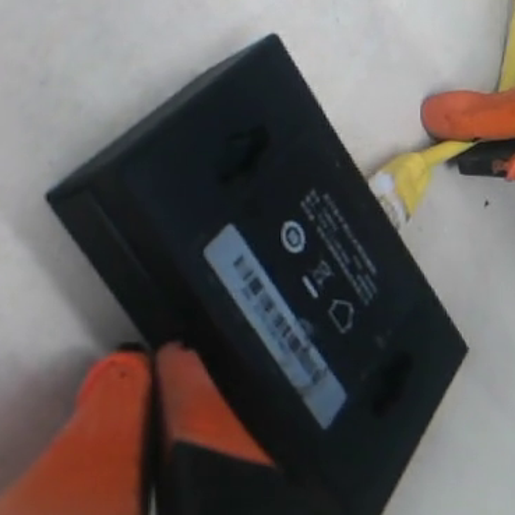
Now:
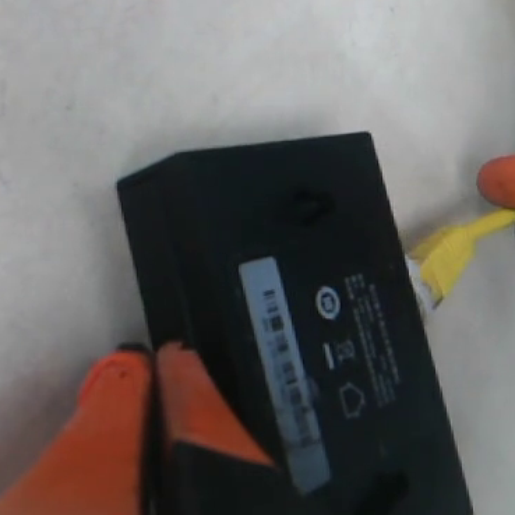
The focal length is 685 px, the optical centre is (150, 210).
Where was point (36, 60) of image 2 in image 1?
[10, 34]
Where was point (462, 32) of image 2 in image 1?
[446, 10]
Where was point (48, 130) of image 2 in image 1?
[22, 106]
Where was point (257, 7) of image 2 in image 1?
out of view
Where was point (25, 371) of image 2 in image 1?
[1, 353]
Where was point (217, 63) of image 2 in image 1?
[197, 39]
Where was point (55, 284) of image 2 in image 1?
[31, 263]
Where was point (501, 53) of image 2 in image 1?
[486, 31]
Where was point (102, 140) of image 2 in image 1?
[79, 117]
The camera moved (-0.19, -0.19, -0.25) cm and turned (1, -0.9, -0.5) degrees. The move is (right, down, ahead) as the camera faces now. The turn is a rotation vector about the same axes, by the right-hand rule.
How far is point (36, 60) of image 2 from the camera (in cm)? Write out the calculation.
In image 1: (10, 34)
Lens distortion: small
With the camera's turn undone = (10, 34) rotated by (-1, 0.9, 0.5) degrees = (23, 46)
Disparity in y = 46 - 60 = -14 px
Pixels from centre = 46 - 210 = -164 px
Depth = (focal length * move down - pixels from centre * move ahead) / disparity = (685 * (-0.19) - (-164) * (-0.25)) / (-14) = (-130.15 - 41) / (-14) = -171.15 / (-14) = 12.2 cm
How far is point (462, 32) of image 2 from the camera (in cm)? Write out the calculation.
In image 1: (446, 10)
Lens distortion: small
With the camera's turn undone = (446, 10) rotated by (-1, 0.9, 0.5) degrees = (459, 24)
Disparity in y = 24 - 32 = -8 px, too small to triangulate
Depth by eye ~ 21.5 cm
